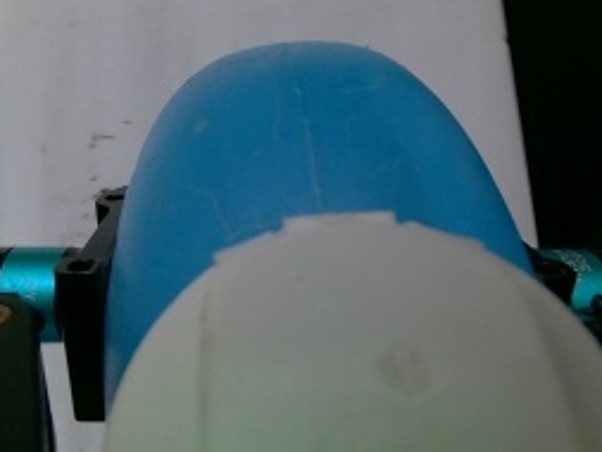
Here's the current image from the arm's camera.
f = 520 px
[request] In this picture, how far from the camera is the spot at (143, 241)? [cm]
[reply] About 8.6 cm.
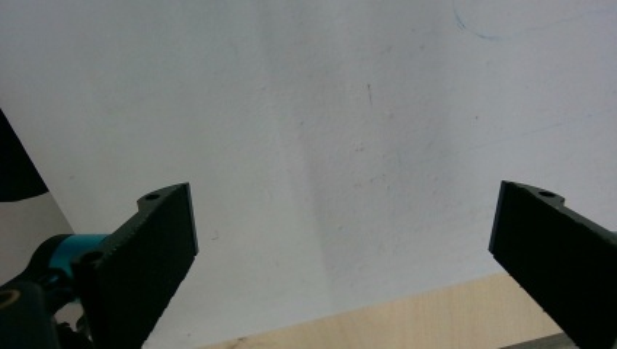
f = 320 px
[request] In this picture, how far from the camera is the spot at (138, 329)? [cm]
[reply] About 7.0 cm.
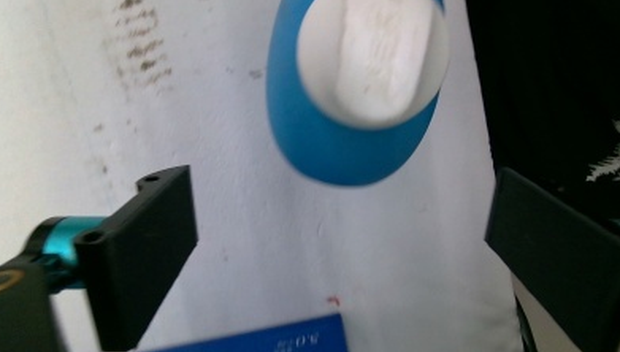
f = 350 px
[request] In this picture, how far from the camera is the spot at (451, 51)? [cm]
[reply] About 25.6 cm.
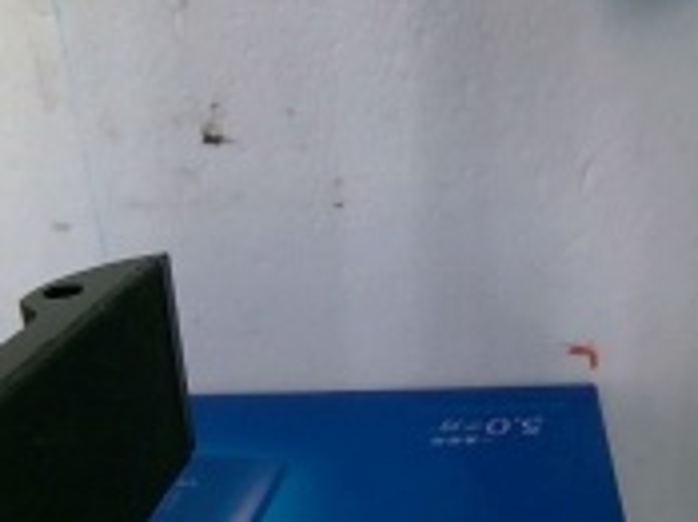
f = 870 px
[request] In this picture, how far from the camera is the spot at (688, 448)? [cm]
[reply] About 28.0 cm.
